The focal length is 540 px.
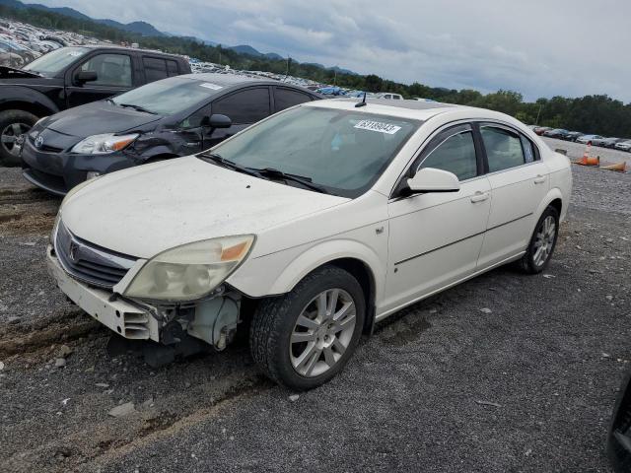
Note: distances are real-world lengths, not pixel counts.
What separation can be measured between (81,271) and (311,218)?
124cm

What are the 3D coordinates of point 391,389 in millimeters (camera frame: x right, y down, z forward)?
(459, 920, 3242)

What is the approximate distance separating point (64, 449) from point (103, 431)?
0.20 metres

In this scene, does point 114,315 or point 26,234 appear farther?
point 26,234

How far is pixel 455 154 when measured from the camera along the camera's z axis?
398 centimetres

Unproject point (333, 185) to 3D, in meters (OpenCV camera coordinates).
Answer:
(0.11, -0.31, 3.33)

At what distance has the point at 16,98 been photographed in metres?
7.48

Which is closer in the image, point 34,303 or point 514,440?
point 514,440

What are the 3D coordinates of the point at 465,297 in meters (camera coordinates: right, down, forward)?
(1.32, 0.53, 4.75)

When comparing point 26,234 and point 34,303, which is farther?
point 26,234

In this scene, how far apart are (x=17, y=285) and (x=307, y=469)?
111 inches

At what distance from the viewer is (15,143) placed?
300 inches

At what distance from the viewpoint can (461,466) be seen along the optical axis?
266 cm

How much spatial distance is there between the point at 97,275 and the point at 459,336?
258cm

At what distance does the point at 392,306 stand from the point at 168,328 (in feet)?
5.05

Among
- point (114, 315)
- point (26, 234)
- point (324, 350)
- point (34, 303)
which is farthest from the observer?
point (26, 234)

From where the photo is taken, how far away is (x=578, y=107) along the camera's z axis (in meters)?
78.6

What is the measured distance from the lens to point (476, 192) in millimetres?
4039

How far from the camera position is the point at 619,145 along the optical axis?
40969mm

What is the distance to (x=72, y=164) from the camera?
545 centimetres

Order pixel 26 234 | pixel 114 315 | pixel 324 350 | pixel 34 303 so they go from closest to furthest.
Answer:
pixel 114 315, pixel 324 350, pixel 34 303, pixel 26 234

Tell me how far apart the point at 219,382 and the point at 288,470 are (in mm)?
817

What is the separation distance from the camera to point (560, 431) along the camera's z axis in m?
3.00
